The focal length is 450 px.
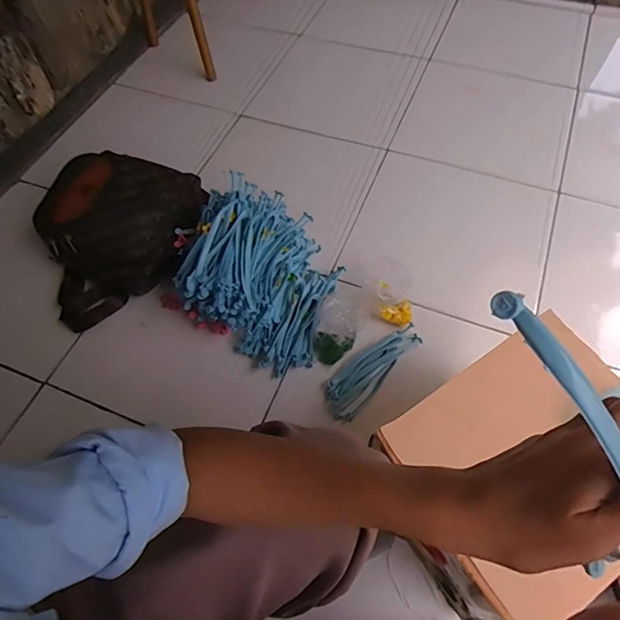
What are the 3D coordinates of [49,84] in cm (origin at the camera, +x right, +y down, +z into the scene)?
(-57.9, -50.2, 101.1)

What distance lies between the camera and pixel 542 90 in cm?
116.5

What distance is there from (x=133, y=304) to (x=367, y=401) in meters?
0.464

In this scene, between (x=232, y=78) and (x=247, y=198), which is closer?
(x=247, y=198)

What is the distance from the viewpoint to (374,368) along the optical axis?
0.782m

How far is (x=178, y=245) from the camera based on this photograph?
842mm

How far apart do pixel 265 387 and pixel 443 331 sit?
0.335 metres

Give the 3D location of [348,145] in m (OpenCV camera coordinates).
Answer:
(0.090, -0.387, 1.068)

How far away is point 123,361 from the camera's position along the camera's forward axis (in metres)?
0.810

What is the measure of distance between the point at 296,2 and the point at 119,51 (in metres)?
0.527

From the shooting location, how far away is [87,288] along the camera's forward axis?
0.848 m

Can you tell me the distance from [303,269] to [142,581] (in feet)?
1.905

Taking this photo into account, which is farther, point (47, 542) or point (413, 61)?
point (413, 61)

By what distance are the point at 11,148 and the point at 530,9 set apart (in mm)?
1408

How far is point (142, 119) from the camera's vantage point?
1.028 meters

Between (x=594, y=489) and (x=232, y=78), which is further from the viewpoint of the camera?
(x=232, y=78)

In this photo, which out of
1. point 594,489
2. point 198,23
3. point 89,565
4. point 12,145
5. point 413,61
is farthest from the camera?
point 413,61

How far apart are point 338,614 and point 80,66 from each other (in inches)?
47.80

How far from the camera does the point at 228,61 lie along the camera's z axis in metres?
1.207

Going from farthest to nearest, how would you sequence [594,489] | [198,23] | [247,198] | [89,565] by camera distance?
[198,23], [247,198], [89,565], [594,489]

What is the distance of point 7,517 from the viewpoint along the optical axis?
216 millimetres

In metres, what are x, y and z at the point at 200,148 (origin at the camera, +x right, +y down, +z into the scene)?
(-0.254, -0.377, 1.055)

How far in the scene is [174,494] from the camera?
0.288 m
